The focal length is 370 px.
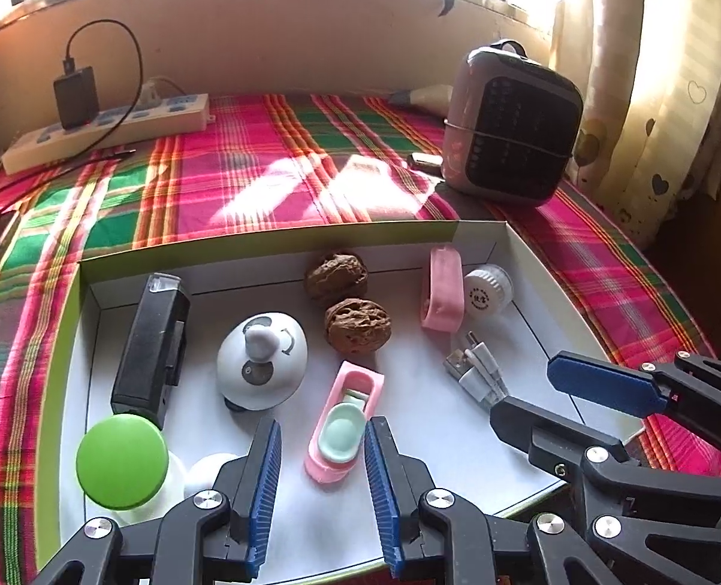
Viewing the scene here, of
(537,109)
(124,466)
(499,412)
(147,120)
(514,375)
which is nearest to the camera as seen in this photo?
(124,466)

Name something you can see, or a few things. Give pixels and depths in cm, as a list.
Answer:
- mint-green inset [349,403]: 12.7 cm
- white round gadget [262,362]: 13.5 cm
- pink clip [442,290]: 17.8 cm
- fan heater [514,126]: 25.4 cm
- small white jar [487,290]: 18.5 cm
- power strip [106,129]: 28.9 cm

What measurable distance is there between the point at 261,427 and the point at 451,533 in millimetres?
68

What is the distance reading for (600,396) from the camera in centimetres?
12.9

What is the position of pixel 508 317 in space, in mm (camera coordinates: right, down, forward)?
(88, 13, 206)

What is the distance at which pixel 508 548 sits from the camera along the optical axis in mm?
61

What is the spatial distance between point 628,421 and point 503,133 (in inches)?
8.73

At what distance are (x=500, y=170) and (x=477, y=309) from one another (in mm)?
150

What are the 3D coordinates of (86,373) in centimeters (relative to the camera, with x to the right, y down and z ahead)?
(-11.9, 3.3, 12.6)

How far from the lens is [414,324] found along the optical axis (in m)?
0.189

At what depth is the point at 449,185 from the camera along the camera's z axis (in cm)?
30.6

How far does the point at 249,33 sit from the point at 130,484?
514 mm

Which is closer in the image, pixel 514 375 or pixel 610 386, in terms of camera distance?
pixel 610 386

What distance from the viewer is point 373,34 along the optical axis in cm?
43.6

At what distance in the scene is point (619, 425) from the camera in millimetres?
138

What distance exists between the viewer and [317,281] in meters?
0.169

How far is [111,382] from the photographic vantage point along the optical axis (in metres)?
0.133

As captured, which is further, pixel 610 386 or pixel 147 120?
pixel 147 120
